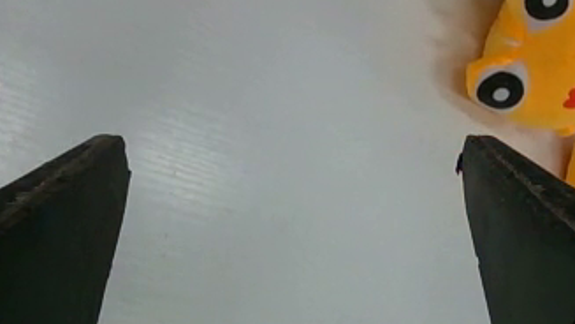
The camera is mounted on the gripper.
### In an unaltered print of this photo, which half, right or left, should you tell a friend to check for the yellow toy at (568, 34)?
right

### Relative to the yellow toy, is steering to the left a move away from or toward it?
away from

